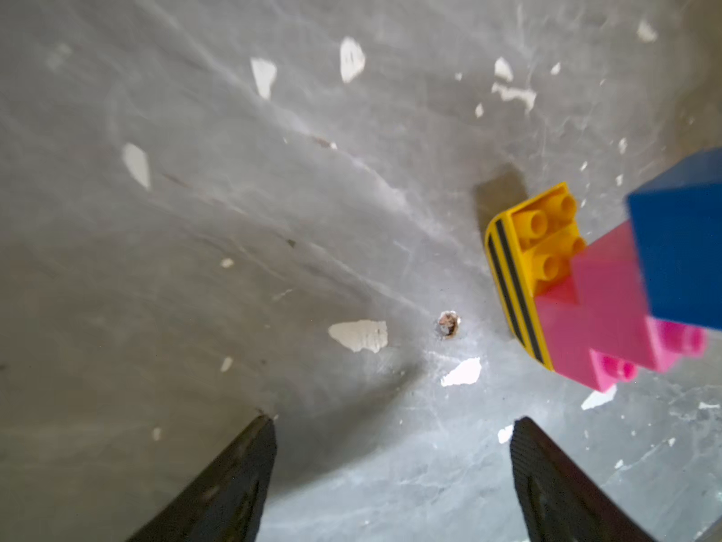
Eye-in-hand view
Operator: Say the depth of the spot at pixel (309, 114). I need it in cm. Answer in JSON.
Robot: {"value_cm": 9.9}
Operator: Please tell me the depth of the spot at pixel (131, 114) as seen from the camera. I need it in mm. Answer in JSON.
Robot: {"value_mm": 87}
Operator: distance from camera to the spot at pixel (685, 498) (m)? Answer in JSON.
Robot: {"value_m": 0.179}
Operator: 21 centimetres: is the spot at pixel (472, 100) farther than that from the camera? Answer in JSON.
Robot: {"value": false}
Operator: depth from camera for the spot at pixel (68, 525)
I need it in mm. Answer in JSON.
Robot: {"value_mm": 91}
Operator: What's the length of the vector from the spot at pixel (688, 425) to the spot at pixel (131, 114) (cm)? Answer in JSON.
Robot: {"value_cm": 31.2}
